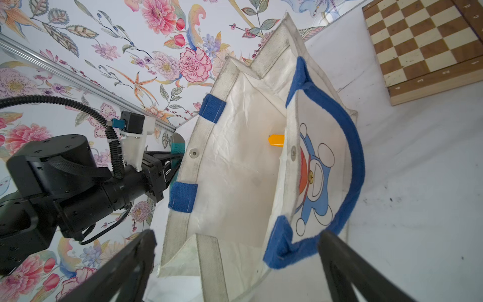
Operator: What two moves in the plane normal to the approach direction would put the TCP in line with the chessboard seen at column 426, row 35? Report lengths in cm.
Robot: right: 30.9cm, up: 11.4cm
